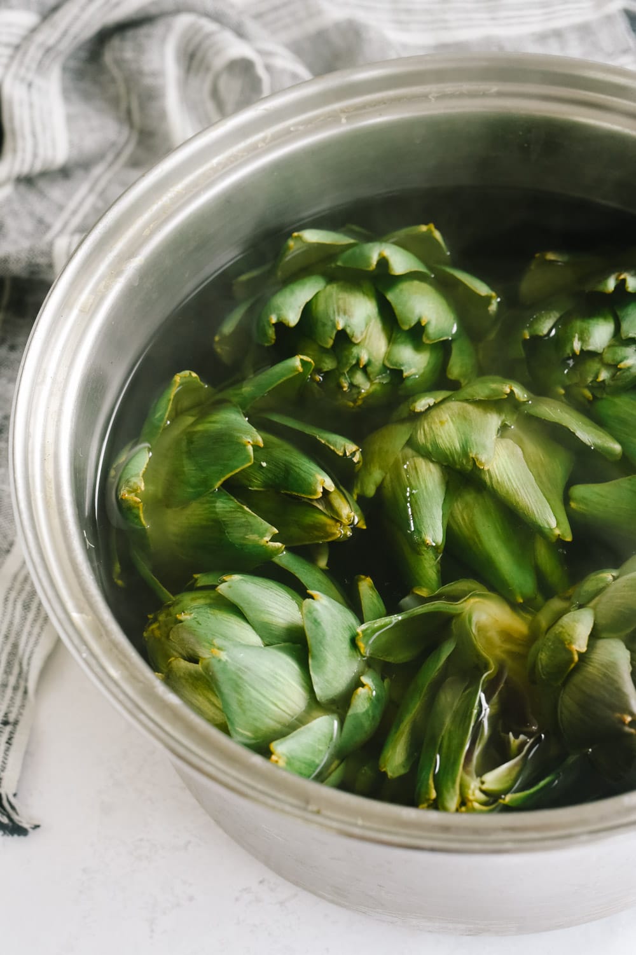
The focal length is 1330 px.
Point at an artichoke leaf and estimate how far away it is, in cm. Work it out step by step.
Location: (413, 714)
Endpoints: (388, 777), (445, 640)
Size in the image = sqrt((445 - 388)^2 + (777 - 640)^2) = 148 px
True size ≈ 4.7 cm
Depth = focal length * true size / size in the image = 1330 * 4.7 / 148 = 42.2 cm
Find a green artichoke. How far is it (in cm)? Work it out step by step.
Location: (364, 313)
Endpoints: (232, 312), (492, 317)
Size in the image = sqrt((492 - 232)^2 + (317 - 312)^2) = 260 px
True size ≈ 9.6 cm
Depth = focal length * true size / size in the image = 1330 * 9.6 / 260 = 49.1 cm
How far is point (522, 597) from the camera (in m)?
0.449
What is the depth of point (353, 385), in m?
0.483
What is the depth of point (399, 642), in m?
0.439
